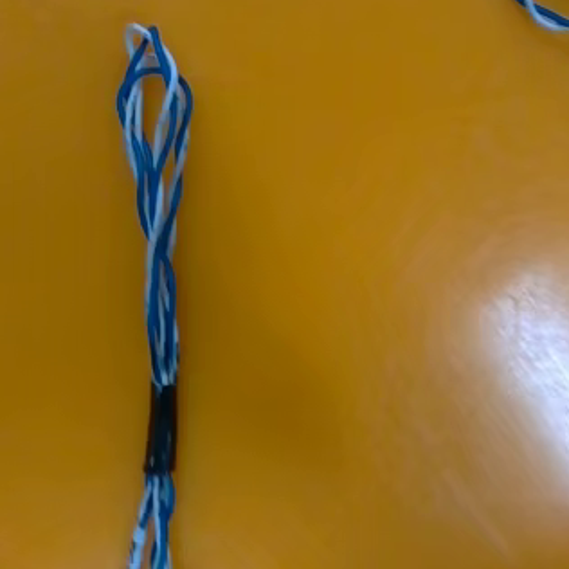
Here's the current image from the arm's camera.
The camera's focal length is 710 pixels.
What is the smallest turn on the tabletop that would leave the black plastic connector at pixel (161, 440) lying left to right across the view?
Around 87°
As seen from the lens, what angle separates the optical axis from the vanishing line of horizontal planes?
Around 75°
